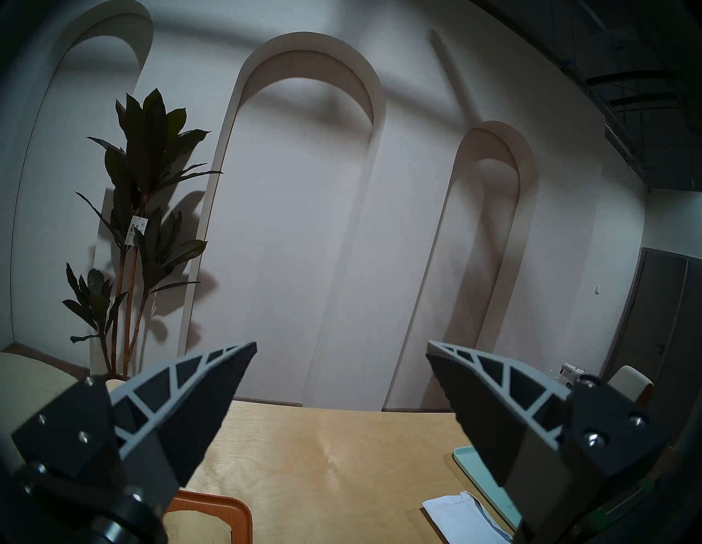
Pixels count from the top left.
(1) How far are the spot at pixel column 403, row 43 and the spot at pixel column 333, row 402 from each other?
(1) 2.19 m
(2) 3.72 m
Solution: (1) 2.19 m
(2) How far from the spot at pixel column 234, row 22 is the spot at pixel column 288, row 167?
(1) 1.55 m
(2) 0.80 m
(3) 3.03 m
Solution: (2) 0.80 m
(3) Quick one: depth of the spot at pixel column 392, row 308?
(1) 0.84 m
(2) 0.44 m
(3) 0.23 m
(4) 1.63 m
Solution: (4) 1.63 m
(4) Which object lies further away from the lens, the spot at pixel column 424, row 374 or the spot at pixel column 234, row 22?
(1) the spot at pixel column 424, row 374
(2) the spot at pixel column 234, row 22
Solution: (1) the spot at pixel column 424, row 374
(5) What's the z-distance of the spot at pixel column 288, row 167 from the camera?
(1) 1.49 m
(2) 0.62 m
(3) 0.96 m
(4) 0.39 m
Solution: (1) 1.49 m
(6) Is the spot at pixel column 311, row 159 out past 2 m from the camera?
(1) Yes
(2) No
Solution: (2) No
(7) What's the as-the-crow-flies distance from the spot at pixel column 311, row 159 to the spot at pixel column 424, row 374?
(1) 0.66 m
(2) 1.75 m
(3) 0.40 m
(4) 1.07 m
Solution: (2) 1.75 m
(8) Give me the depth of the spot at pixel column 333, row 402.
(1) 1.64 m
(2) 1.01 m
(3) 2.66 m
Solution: (1) 1.64 m
